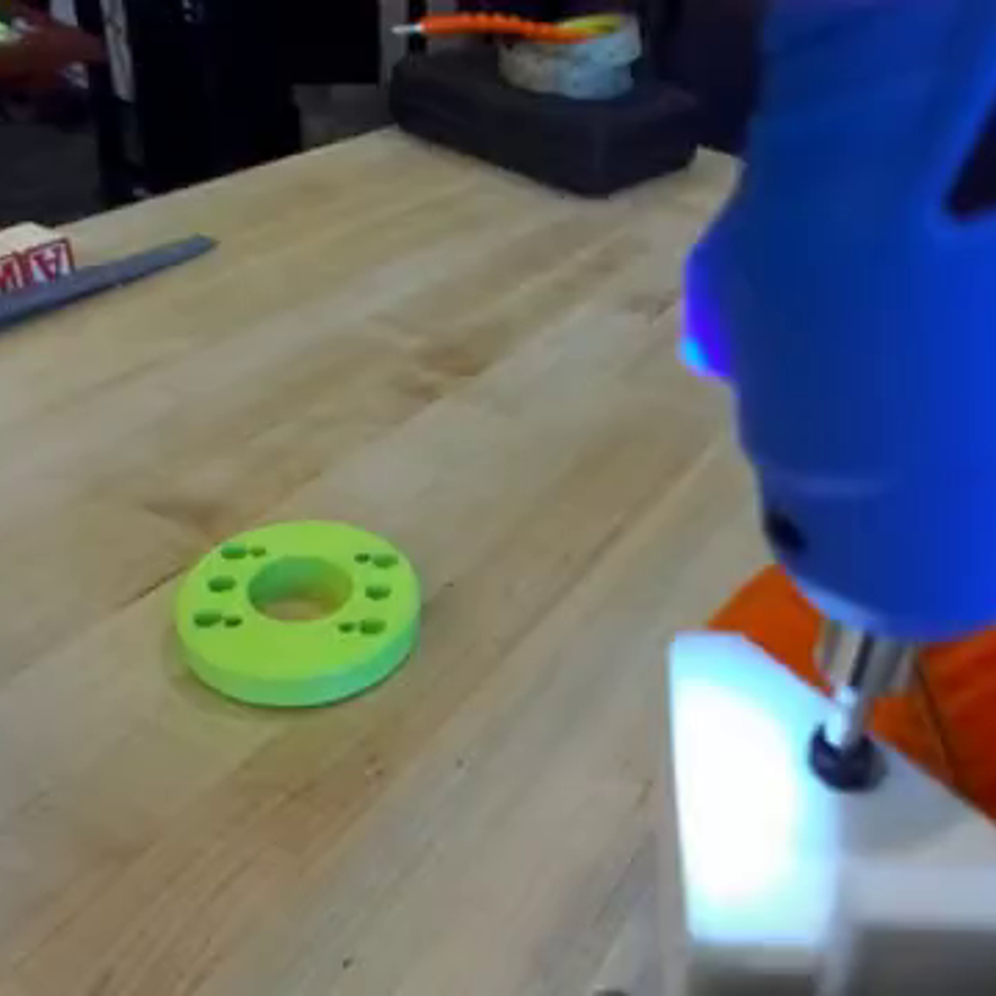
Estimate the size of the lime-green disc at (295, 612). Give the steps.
Actual size ~ 8.7 cm
Edges: (175, 612), (419, 612)
Apparent size = 419 - 175 = 244 px
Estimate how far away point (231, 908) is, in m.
0.297
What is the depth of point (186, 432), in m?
0.488
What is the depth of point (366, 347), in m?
0.579
